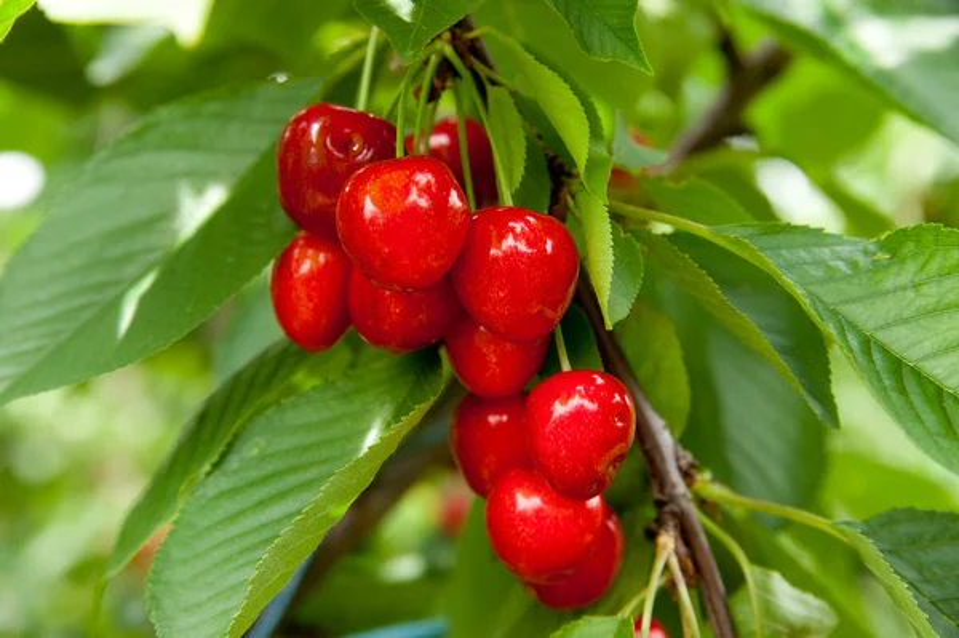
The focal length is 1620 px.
Jaw opening for the red cherry @ [403, 221], in mm? Tell me briefly.

The width across the red cherry @ [403, 221] works out to 23 millimetres.

I'm wondering how far the red cherry @ [403, 221] is from the cherry stem @ [485, 119]. Measure in mm. Tell me briefly.

The 3D distance between the cherry stem @ [485, 119] and the red cherry @ [403, 221] comes to 34 millimetres.

Find the depth of the cherry stem @ [485, 119]. Measure in mm. Tell me briefly.

The cherry stem @ [485, 119] has a depth from the camera of 302 millimetres.

